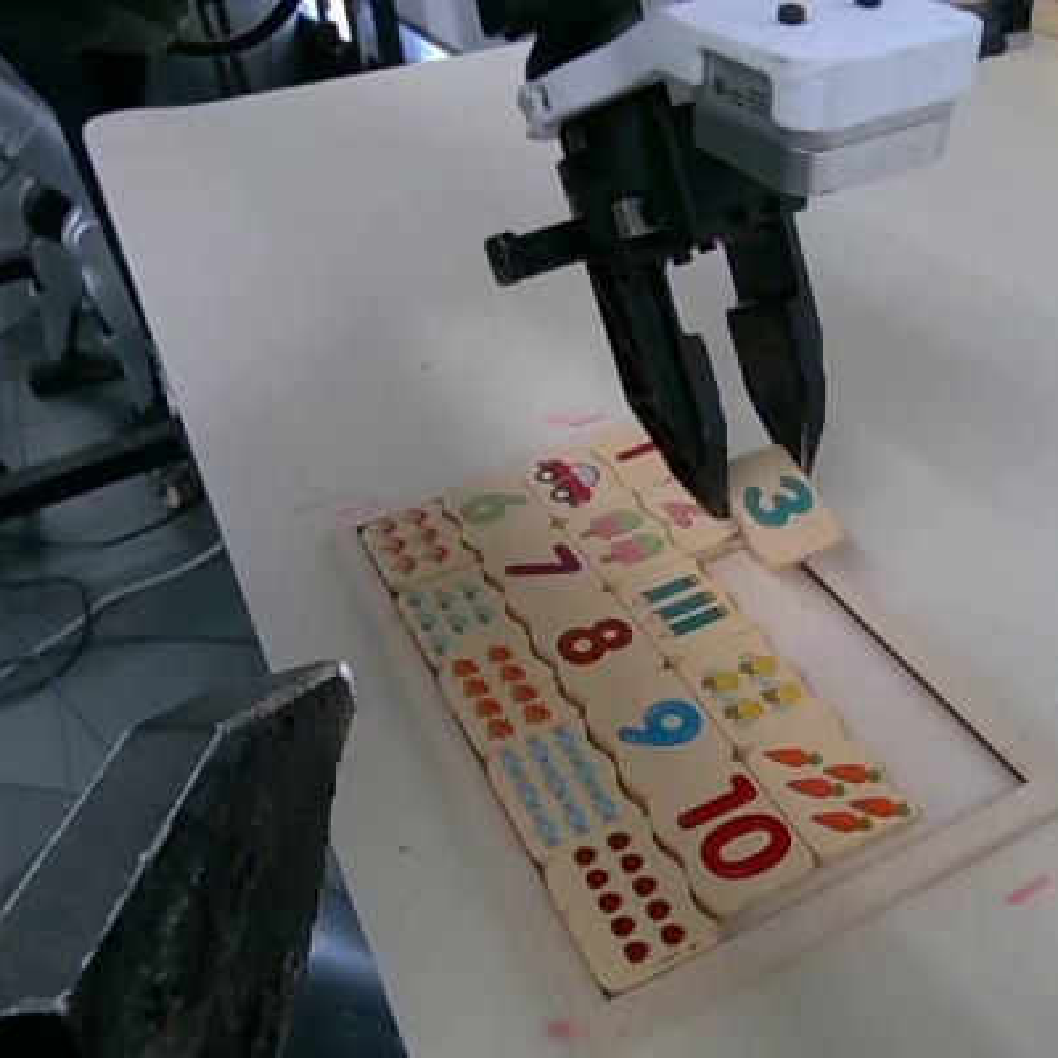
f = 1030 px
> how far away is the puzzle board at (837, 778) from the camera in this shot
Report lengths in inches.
approx. 9.8 in
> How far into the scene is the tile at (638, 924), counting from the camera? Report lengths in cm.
approx. 22.5 cm
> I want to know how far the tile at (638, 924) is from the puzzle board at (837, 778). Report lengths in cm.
approx. 6.1 cm
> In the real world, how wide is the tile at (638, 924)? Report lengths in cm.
approx. 2.8 cm
